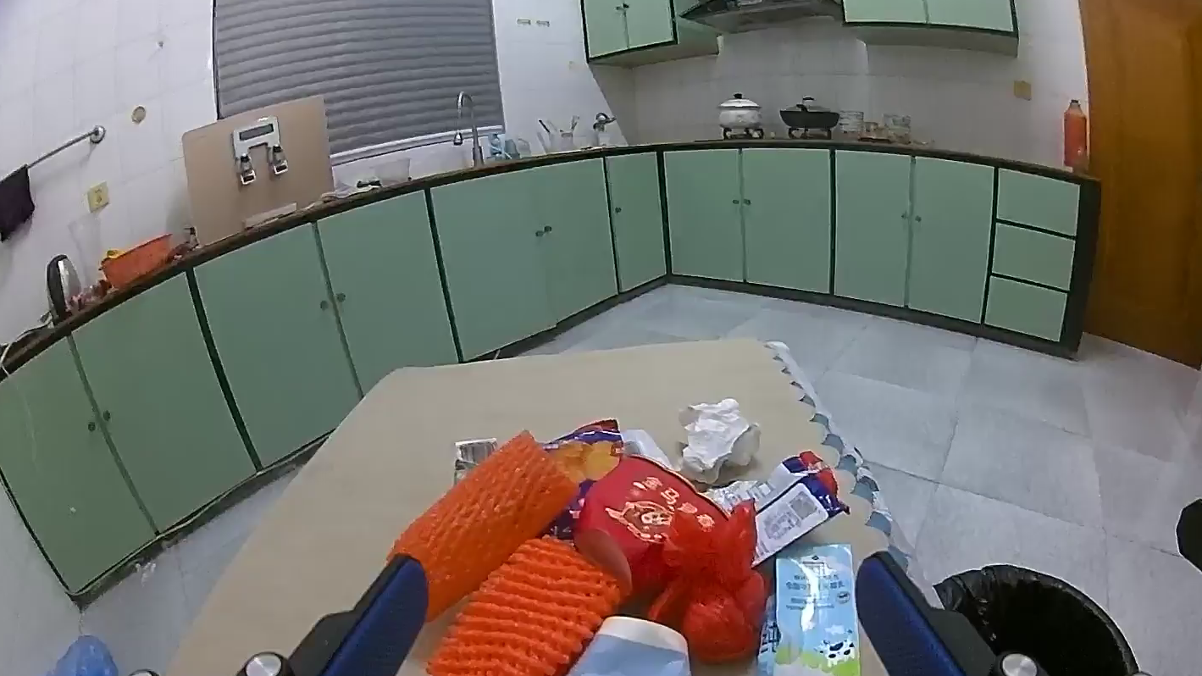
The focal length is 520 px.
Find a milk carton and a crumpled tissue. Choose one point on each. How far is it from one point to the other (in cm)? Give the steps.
Milk carton: at (811, 633), depth: about 25.1 cm
Crumpled tissue: at (717, 434), depth: about 42.3 cm
Difference across the image: about 10.5 cm
Depth difference = 42.3 - 25.1 = 17.2 cm
Total distance = sqrt(difference across the image^2 + depth difference^2) = sqrt(10.5^2 + 17.2^2) = 20.2 cm
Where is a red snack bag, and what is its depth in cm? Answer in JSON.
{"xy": [650, 523], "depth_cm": 30.0}
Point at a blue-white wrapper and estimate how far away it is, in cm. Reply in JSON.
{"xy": [798, 497], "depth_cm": 32.1}
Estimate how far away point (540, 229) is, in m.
2.051
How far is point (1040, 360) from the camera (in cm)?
168.4
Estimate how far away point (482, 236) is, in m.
1.835
